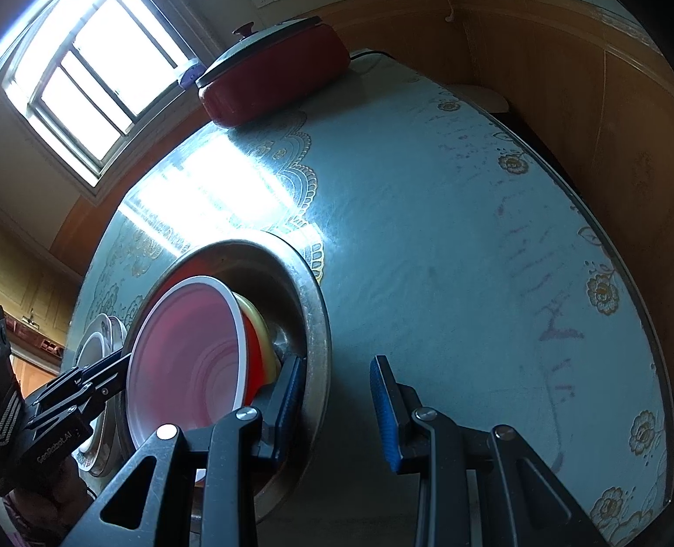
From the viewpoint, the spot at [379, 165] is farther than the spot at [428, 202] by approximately 43 mm.
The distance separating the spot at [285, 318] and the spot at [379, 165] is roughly 165 mm.
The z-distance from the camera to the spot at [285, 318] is 153 mm.
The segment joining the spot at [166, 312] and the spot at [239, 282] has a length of 55 mm.
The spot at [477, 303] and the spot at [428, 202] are 88 mm apart.
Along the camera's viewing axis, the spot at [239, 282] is 164 mm out.
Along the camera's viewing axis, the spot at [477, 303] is 139 mm out.
